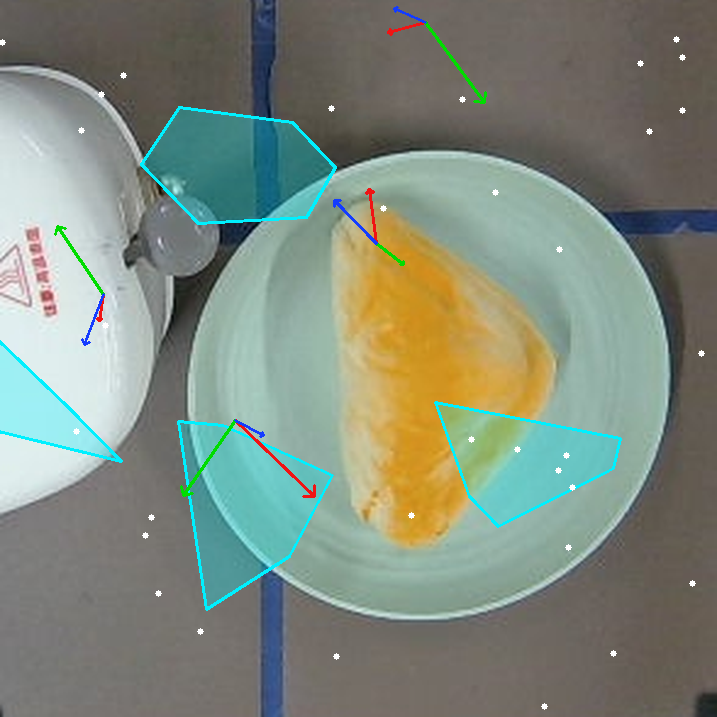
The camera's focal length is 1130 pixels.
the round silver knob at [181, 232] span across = 2.4 cm
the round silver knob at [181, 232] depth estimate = 32.9 cm
